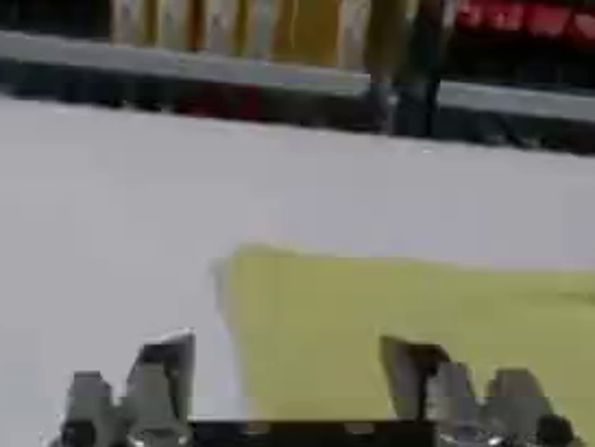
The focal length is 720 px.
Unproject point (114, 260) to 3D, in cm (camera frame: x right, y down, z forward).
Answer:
(-11.0, 2.2, 42.6)

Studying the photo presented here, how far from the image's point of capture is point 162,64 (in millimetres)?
1127

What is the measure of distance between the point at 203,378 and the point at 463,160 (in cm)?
41.2

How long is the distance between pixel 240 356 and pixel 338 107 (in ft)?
3.177

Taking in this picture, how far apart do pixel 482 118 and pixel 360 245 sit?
1069 millimetres

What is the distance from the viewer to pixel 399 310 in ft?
1.410

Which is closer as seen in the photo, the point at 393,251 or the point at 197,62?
the point at 393,251

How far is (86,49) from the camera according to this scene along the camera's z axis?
109.9 cm

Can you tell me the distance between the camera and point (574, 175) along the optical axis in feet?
2.269

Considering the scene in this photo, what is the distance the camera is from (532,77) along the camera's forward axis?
124.8 cm

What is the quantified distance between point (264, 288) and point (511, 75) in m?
0.949

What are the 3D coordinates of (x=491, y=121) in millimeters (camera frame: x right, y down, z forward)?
(392, -210, 1482)

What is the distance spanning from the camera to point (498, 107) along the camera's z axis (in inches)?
48.93

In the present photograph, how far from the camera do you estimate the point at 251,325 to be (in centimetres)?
39.0

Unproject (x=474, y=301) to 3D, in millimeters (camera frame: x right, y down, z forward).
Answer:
(107, 47, 453)

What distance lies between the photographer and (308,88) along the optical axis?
3.820ft

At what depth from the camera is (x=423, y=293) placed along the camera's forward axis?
0.452 metres

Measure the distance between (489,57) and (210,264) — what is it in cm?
93.2

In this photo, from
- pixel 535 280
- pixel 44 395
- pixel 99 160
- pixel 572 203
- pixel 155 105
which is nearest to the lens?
pixel 44 395

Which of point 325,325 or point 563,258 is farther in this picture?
point 563,258

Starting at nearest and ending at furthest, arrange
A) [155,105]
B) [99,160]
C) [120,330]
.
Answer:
[120,330]
[99,160]
[155,105]

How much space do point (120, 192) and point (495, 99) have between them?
2.886ft

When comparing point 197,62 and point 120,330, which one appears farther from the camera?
point 197,62
